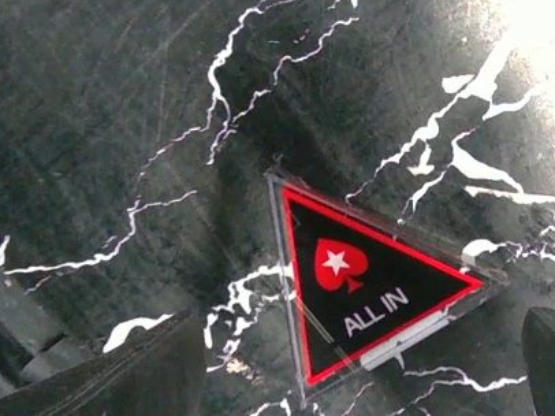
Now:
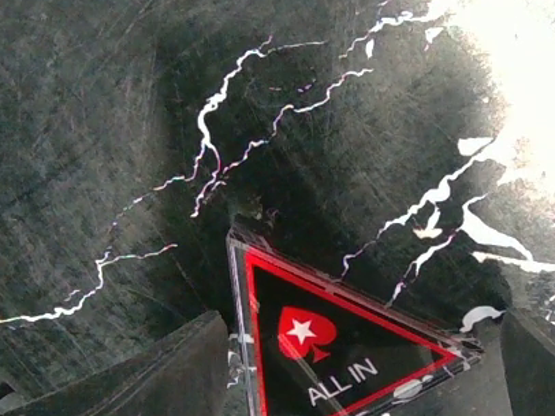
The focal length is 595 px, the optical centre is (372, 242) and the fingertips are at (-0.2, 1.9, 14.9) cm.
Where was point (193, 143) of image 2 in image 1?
[205, 96]
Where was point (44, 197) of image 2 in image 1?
[83, 153]
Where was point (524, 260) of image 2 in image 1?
[515, 193]
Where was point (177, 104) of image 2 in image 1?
[190, 62]
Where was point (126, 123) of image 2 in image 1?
[147, 81]
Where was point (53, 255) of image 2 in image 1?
[92, 205]
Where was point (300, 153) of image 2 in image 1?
[299, 100]
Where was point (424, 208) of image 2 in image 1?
[416, 146]
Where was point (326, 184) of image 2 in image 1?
[324, 127]
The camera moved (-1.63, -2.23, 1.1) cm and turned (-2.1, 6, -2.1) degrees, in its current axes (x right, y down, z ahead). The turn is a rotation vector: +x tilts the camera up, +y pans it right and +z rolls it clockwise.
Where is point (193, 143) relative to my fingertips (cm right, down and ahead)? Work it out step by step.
Match in image 1: (205, 96)
Lens distortion: small
Corrected for the turn = (205, 96) rotated by (2.1, -6, 2.1) degrees = (140, 59)
Shift in y = 59 − 143 = -84 px
Pixels from centre = 59 − 242 = -183 px
Depth = (focal length × move down − pixels from centre × move ahead) / shift = (595 × (-2.23) − (-183) × 1.1) / (-84) = (-1326.85 − (-201.3)) / (-84) = -1125.55 / (-84) = 13.4 cm
Right of the camera = (x − centre x) × depth / focal length = (193 − 372) × 13.4 / 595 = -4.0 cm
Down from the camera = (y − centre y) × depth / focal length = (143 − 242) × 13.4 / 595 = -2.2 cm
From the fingertips = (right, down, depth) − fingertips = (-4.0, -2.2, 13.4) − (-0.2, 1.9, 14.9) = (-3.8, -4.1, -1.5) cm
Would the fingertips close on that exact spot? no
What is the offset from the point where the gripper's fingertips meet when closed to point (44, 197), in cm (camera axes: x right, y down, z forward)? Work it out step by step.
Match in image 1: (83, 153)
Lens distortion: small
Corrected for the turn = (83, 153) rotated by (2.1, -6, 2.1) degrees = (3, 112)
Shift in y = 112 − 197 = -85 px
Pixels from centre = 112 − 242 = -130 px
Depth = (focal length × move down − pixels from centre × move ahead) / shift = (595 × (-2.23) − (-130) × 1.1) / (-85) = (-1326.85 − (-143)) / (-85) = -1183.85 / (-85) = 13.9 cm
Right of the camera = (x − centre x) × depth / focal length = (44 − 372) × 13.9 / 595 = -7.7 cm
Down from the camera = (y − centre y) × depth / focal length = (197 − 242) × 13.9 / 595 = -1.1 cm
From the fingertips = (right, down, depth) − fingertips = (-7.7, -1.1, 13.9) − (-0.2, 1.9, 14.9) = (-7.5, -3.0, -1.0) cm
Would the fingertips close on that exact spot? no
